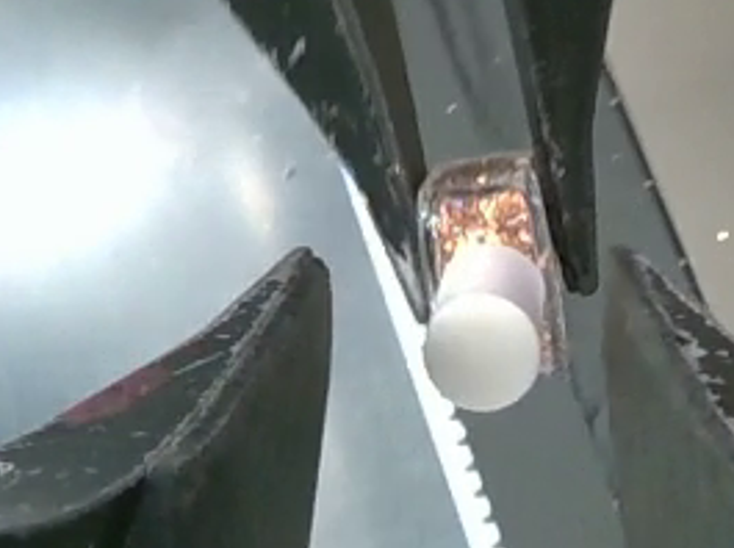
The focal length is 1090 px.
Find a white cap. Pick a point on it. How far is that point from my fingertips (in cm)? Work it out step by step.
Where the fingertips would meet: at (468, 270), depth ≈ 14.9 cm
White cap: at (486, 350), depth ≈ 14.0 cm
Forward = object depth − fingertip depth = 14.0 − 14.9 = -0.9 cm
Right of the fingertips ≈ 0.2 cm
Down from the fingertips ≈ 0.9 cm
Distance = √(forward² + right² + down²) = √((-0.9)² + 0.2² + 0.9²) = 1.3 cm
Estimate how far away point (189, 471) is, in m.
0.078
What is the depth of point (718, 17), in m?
0.442
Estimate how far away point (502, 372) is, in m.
0.140
